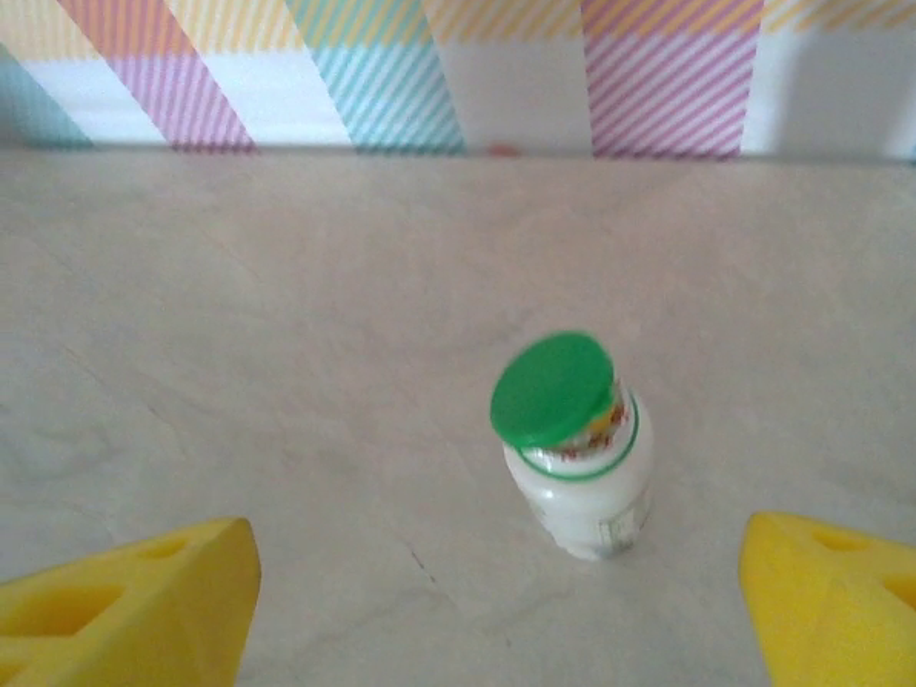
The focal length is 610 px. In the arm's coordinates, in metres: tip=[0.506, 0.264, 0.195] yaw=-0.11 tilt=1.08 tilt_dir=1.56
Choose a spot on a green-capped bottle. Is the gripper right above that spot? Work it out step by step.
Green-capped bottle: at (581, 480)
Going straight down, the gripper lands at: (581, 666)
Gap right in the image ≈ 0.012 m
Gap up in the image ≈ 0.041 m
Image right, in the arm's axes = (cos(yaw), sin(yaw)) = (cos(-0.11), sin(-0.11)) = (0.994, -0.110)
Image up, in the arm's axes = (-sin(yaw), cos(yaw)) = (0.110, 0.994)
Move = gap right × image right + gap up × image up = 0.012 × (0.994, -0.110) + 0.041 × (0.110, 0.994) = (0.016, 0.039) m
Goal = tip + move = (0.506, 0.264) + (0.016, 0.039) = (0.522, 0.303) m
Distance to move = √(0.016² + 0.039²) = 0.042 m
Lined up (within 0.02 m)? 0.042 ≥ 0.02, so no
